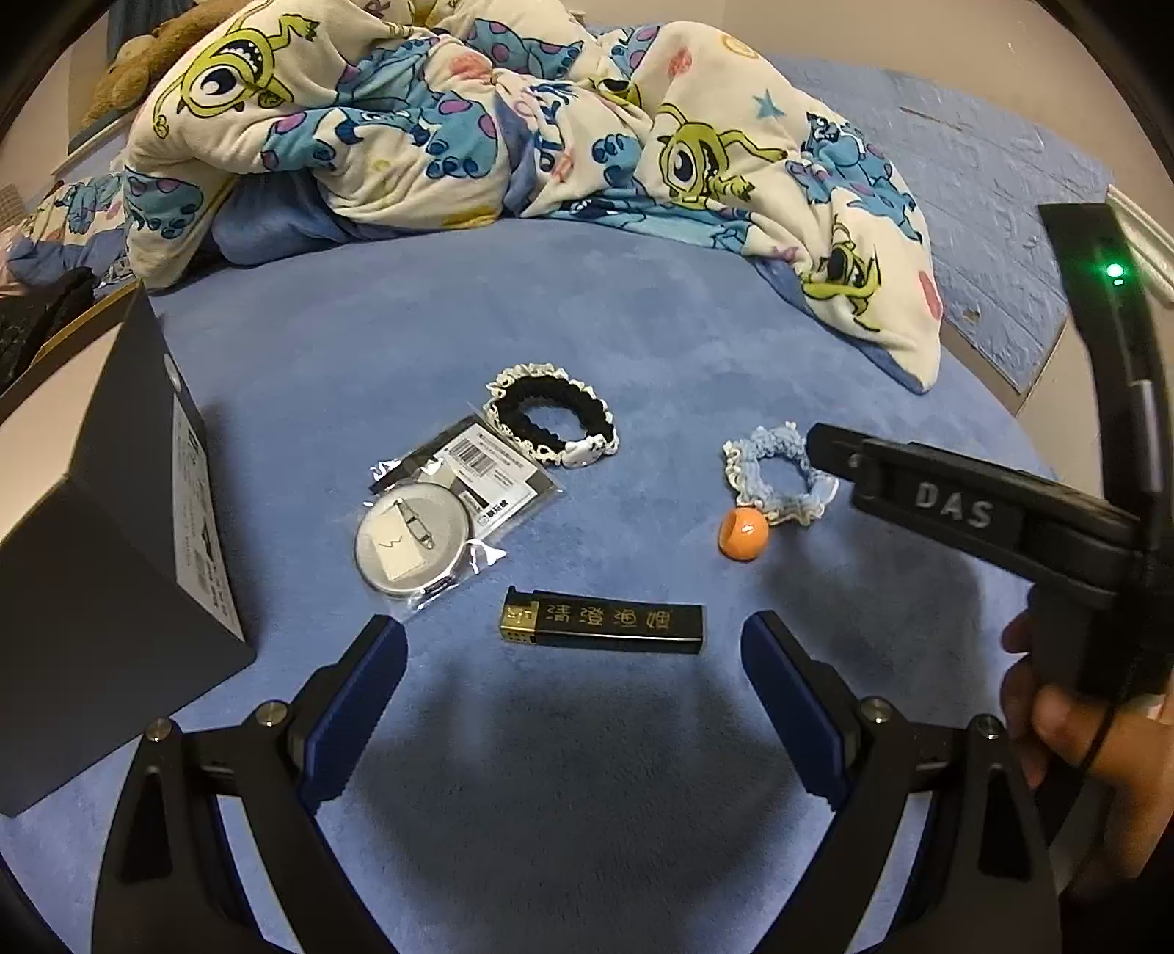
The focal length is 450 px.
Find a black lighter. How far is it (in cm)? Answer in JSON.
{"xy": [604, 622], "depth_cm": 16.5}
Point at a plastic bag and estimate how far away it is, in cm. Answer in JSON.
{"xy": [434, 519], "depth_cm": 19.3}
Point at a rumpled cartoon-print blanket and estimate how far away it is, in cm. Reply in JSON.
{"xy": [514, 118], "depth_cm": 42.5}
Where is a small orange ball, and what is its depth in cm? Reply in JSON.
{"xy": [743, 534], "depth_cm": 18.8}
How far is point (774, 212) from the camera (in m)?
0.42
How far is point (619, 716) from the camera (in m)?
0.15
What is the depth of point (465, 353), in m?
0.30
